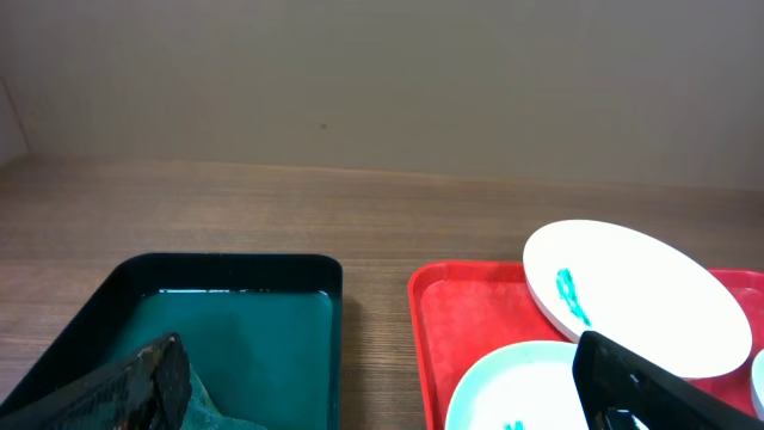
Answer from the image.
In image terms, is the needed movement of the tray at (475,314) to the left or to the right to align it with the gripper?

Left.

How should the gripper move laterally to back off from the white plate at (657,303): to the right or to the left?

Left.

